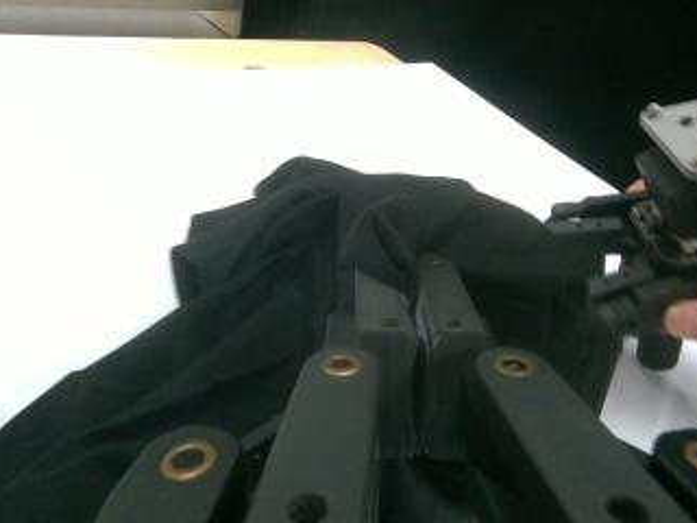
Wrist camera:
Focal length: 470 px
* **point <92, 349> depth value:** 7.6 in
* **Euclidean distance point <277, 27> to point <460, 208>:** 57.8 in
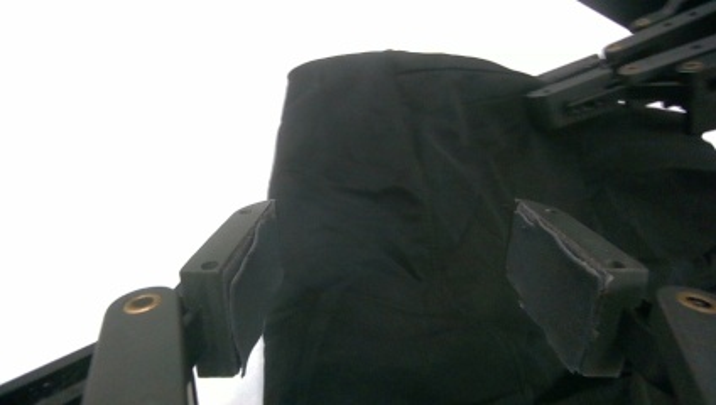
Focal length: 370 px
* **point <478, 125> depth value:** 8.8 in
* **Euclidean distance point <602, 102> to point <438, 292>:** 5.9 in
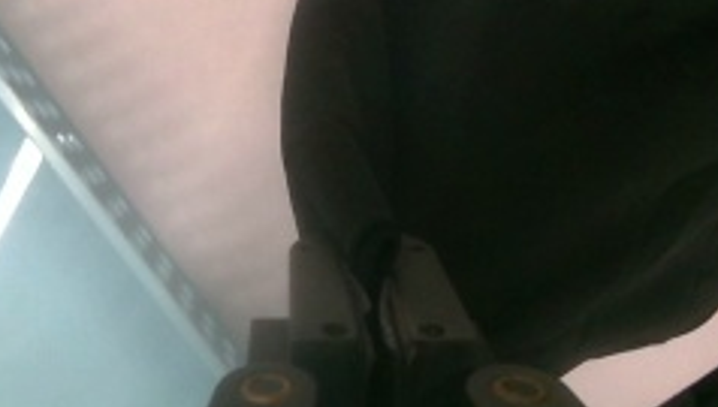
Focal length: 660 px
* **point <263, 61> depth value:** 11.0 in
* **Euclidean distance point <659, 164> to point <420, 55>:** 4.3 in
